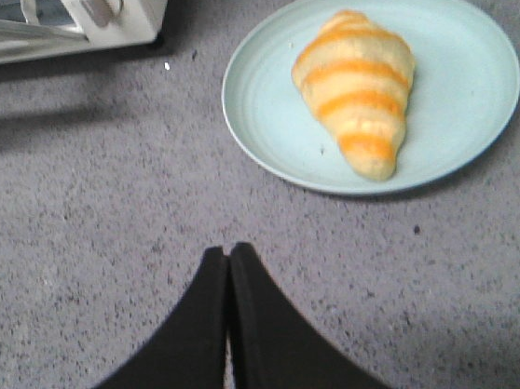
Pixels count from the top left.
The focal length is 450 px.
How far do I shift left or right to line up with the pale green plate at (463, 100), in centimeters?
Right by 16.2 cm.
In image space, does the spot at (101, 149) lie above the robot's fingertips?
Yes.
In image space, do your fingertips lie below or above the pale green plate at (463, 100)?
Below.
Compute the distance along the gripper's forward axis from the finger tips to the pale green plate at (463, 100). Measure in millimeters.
210 mm.
